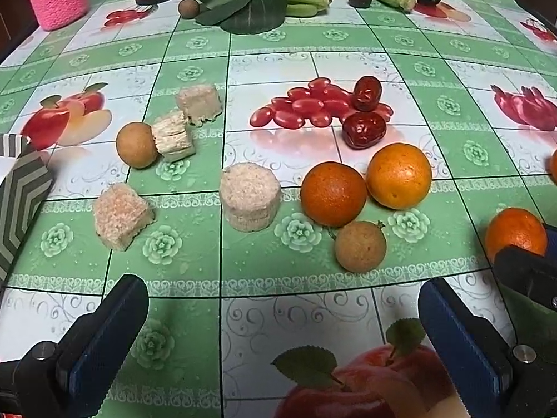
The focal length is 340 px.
Let's figure out how wide the small brown round fruit near (359, 247) is. In centimeters, please. Answer in JSON. Answer: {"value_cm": 2}
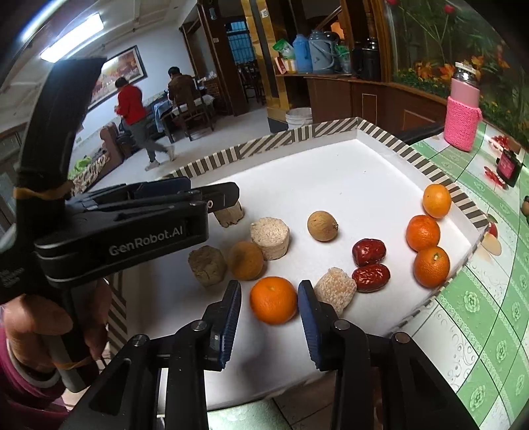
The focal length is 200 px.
Let's figure out how wide the rough brown round fruit near (322, 226) is. In centimeters, please. Answer in JSON. Answer: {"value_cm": 2}
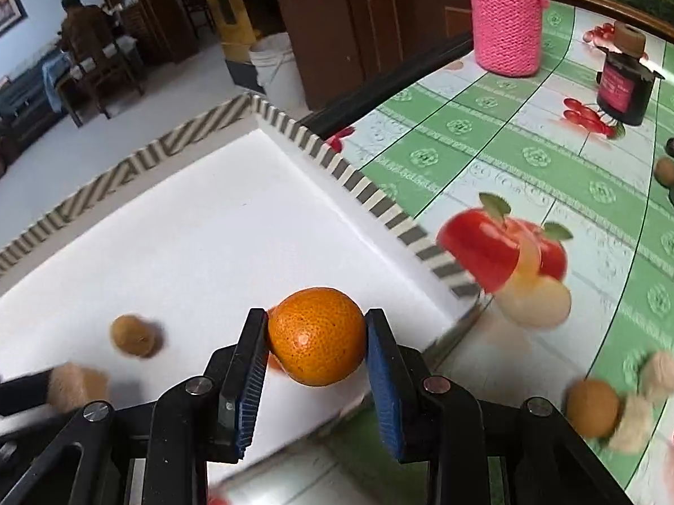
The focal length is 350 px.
Let's figure out how wide the smaller orange near (317, 328) is. In centimeters, please. Answer in JSON. Answer: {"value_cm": 3}
